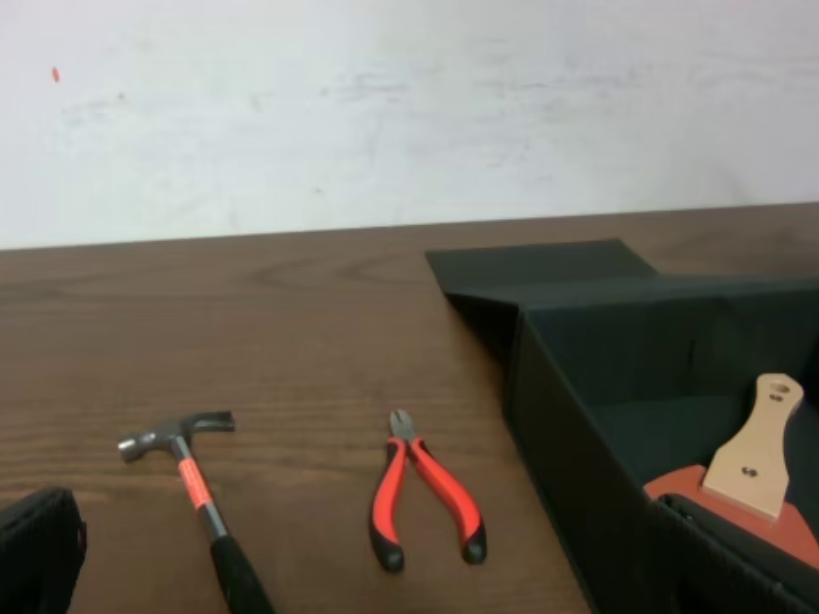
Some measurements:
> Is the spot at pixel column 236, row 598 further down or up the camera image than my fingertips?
down
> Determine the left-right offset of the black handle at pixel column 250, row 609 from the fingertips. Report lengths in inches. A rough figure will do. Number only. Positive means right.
-2
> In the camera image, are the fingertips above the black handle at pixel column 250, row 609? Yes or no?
yes
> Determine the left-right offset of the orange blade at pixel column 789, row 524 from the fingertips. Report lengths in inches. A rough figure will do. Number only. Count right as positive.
8
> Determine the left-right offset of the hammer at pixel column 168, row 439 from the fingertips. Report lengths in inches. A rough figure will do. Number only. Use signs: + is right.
-5
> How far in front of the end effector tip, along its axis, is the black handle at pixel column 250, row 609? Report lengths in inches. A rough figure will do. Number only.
4
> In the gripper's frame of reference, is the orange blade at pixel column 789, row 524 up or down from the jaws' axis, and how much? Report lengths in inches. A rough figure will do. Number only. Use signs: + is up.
-5
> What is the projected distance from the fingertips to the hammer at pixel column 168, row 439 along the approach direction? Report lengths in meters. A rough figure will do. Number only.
0.20
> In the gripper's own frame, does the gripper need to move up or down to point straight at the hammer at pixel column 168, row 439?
down
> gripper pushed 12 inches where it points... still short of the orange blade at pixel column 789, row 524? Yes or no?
no
